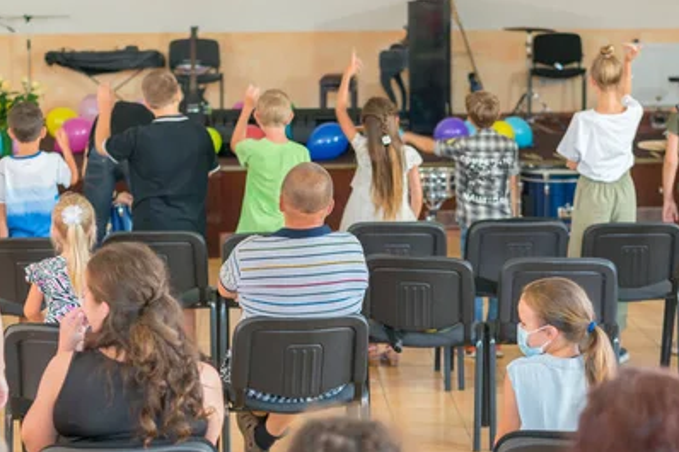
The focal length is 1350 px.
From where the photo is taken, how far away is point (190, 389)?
325 centimetres

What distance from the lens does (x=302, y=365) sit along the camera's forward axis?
14.8 ft

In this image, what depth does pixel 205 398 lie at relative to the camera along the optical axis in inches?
131

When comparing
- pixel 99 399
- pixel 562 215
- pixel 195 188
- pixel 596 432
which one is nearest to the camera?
pixel 596 432

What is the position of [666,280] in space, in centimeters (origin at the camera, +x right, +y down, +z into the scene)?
(142, 24, 588)

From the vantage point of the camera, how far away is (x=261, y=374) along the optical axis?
4.52 meters

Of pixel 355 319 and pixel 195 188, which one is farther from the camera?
pixel 195 188

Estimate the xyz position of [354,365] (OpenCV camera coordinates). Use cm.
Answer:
(5, 48, 459)

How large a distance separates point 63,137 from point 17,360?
8.93 ft

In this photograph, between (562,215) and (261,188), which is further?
(562,215)

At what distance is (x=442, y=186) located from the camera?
8598 millimetres

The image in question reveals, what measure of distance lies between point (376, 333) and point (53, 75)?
28.4 ft

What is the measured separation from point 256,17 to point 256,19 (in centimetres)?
2

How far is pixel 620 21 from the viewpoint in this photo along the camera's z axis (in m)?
13.7

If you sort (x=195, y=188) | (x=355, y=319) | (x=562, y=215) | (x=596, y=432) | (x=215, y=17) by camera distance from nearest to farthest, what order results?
(x=596, y=432)
(x=355, y=319)
(x=195, y=188)
(x=562, y=215)
(x=215, y=17)

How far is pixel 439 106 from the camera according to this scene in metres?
12.3

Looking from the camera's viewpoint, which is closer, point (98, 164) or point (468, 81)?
point (98, 164)

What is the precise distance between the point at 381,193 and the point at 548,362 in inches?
117

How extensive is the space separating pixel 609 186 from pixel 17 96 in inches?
241

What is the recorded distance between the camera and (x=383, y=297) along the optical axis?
5.31 m

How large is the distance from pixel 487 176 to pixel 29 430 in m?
3.87

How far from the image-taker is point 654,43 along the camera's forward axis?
539 inches

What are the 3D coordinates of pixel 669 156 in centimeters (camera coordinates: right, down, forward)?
(162, -34, 664)
